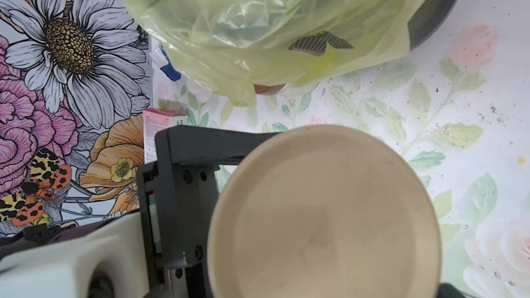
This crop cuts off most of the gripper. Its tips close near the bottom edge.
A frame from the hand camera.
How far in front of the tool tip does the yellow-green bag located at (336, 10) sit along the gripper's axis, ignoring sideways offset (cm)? Roughly 6.2 centimetres.
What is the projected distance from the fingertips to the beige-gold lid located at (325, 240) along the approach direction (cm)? It's 0.8 centimetres.
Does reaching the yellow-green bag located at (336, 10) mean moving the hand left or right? Right, I think.
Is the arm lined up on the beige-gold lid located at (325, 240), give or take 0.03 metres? yep
